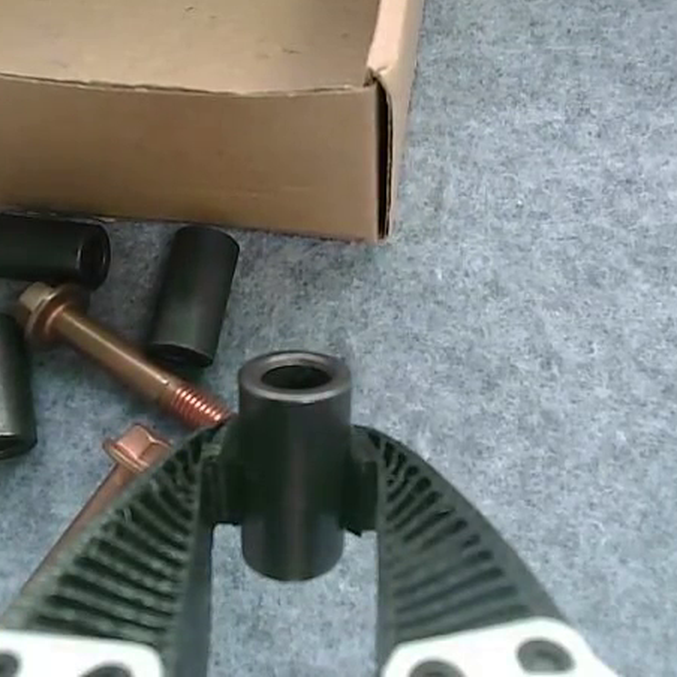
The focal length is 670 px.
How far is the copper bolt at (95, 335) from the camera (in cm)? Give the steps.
Real size: about 5.9 cm
Edge pixels: (22, 296), (224, 404)
Apparent size = sqrt((224 - 22)^2 + (404 - 296)^2) = 229 px
Distance = focal length * real size / apparent size = 670 * 5.9 / 229 = 17.3 cm
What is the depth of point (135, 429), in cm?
15.7
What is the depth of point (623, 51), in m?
0.219
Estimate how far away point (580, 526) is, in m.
0.162
